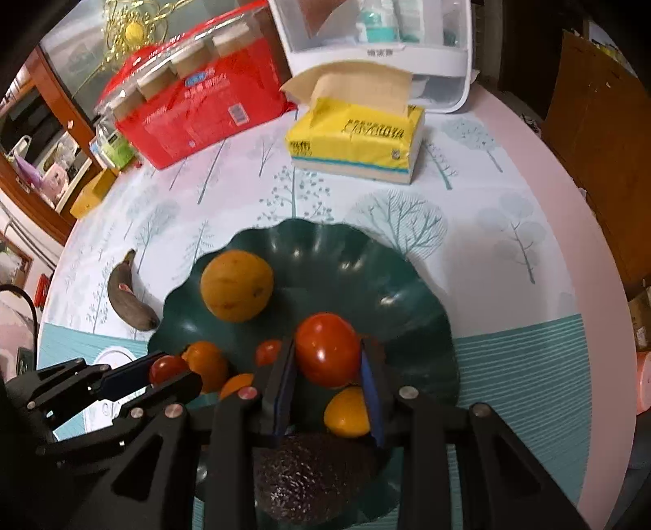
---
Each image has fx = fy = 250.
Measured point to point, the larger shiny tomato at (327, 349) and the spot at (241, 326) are 0.11 m apart.
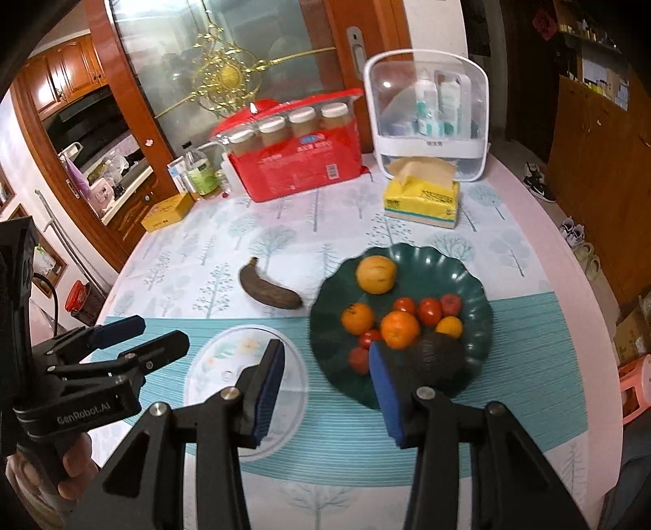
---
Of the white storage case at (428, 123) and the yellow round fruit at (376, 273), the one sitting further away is the white storage case.
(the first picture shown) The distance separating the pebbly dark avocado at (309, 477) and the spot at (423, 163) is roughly 0.28 m.
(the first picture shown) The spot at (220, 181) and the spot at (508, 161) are 0.37 m apart.
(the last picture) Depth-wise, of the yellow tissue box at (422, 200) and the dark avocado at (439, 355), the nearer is the dark avocado.
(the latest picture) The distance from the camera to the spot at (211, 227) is 0.56 m.
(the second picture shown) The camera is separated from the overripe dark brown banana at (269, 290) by 0.36 m.
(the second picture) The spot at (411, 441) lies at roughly 0.06 m from the camera.
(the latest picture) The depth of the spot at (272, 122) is 0.42 m.
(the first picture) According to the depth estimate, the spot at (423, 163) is 0.23 m from the camera.
